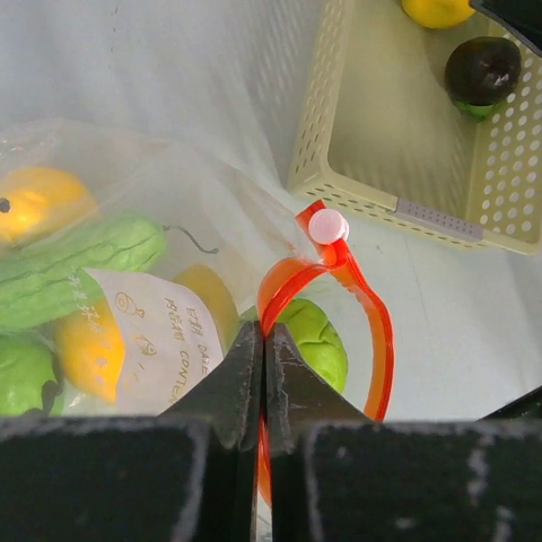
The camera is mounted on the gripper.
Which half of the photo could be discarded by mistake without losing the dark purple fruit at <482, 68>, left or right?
Left.
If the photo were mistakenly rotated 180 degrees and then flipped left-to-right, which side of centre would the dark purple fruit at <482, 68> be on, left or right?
Right.
